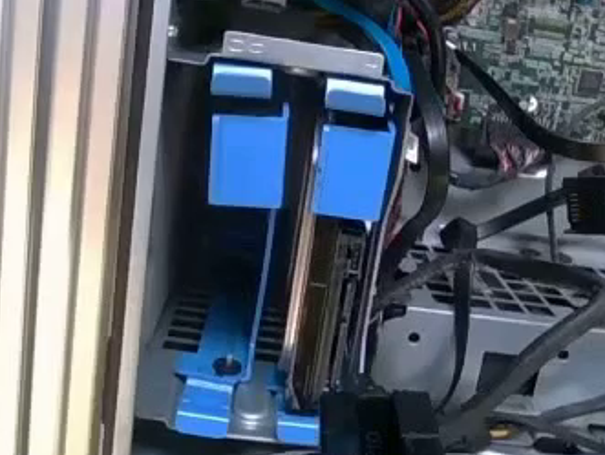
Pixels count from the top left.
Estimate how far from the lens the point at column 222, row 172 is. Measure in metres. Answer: About 0.202 m
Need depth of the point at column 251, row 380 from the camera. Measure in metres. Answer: About 0.255 m
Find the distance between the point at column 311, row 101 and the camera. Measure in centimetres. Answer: About 20.8 cm
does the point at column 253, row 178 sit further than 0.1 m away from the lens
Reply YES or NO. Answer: YES
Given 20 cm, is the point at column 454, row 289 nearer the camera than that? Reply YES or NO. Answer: NO
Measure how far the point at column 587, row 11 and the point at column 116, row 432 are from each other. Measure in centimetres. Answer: About 26.6 cm
